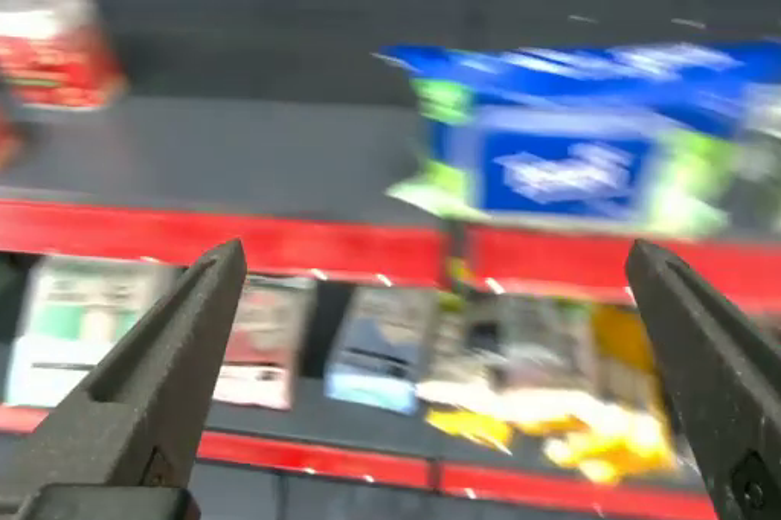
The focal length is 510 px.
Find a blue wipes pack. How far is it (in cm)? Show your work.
Location: (581, 134)
Opposite edges: (595, 50), (597, 220)
Size in the image = sqrt((597 - 595)^2 + (220 - 50)^2) = 170 px
Physical size ≈ 9.3 cm
Depth = focal length * physical size / size in the image = 510 * 9.3 / 170 = 27.9 cm
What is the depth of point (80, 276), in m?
0.760
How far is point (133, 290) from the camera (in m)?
0.740
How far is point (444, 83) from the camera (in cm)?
26.5
